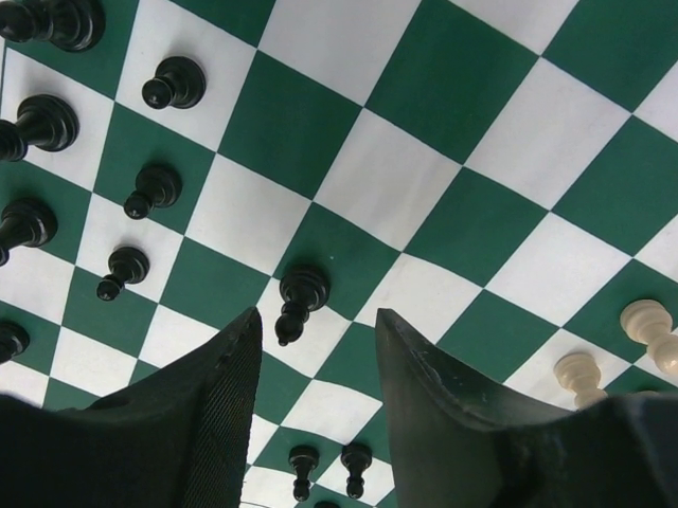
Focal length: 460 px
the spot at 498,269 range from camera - 17 cm.
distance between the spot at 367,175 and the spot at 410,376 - 8 cm.
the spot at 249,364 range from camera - 12 cm.
